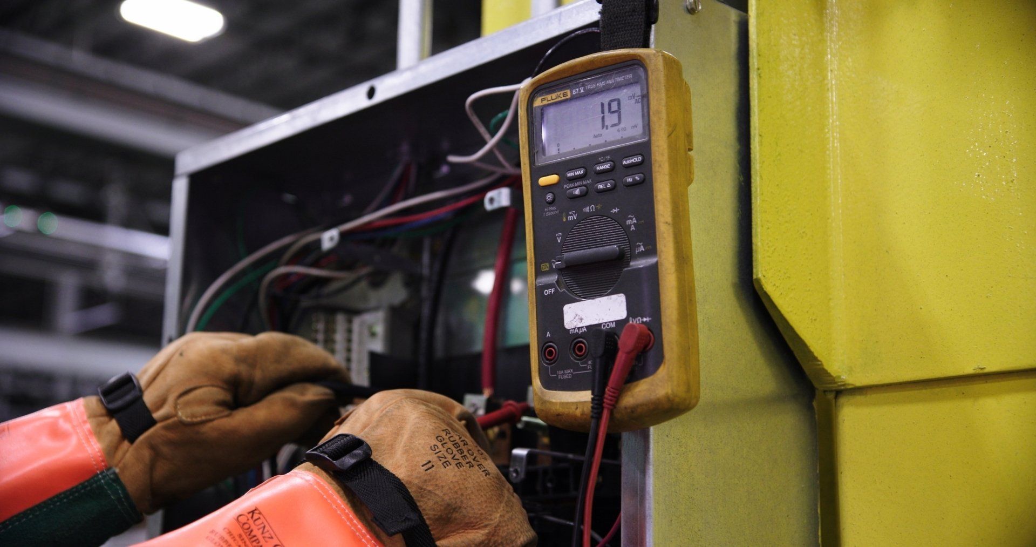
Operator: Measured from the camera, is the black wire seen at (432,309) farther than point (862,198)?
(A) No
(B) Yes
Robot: B
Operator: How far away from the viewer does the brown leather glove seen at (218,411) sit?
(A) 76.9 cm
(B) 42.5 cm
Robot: A
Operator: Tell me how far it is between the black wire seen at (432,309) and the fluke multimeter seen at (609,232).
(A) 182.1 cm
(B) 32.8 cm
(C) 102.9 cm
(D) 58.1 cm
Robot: B
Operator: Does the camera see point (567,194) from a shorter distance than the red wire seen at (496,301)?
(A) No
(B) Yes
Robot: B
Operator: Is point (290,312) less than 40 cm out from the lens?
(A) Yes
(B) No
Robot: B
